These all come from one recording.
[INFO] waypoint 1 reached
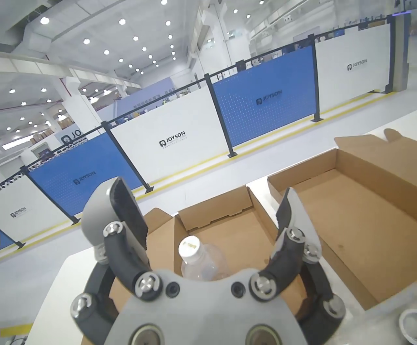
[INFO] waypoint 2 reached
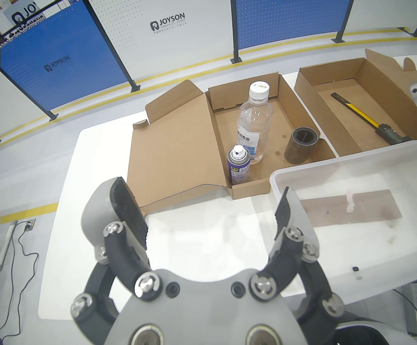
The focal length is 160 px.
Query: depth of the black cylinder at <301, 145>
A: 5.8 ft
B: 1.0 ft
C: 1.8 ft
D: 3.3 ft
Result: B
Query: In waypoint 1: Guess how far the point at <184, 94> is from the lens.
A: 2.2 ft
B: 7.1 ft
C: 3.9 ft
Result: B
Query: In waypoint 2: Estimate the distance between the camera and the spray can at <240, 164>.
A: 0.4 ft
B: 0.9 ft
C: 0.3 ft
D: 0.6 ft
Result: B
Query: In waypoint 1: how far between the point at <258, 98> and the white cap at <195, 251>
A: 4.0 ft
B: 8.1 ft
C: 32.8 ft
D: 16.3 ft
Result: B
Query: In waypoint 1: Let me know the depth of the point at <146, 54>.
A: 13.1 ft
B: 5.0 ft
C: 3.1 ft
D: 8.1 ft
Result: A
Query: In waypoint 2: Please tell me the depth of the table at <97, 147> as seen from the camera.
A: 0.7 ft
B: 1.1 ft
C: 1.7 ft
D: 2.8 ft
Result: C
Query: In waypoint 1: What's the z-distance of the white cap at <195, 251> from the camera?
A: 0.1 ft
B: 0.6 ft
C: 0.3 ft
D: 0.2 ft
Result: B
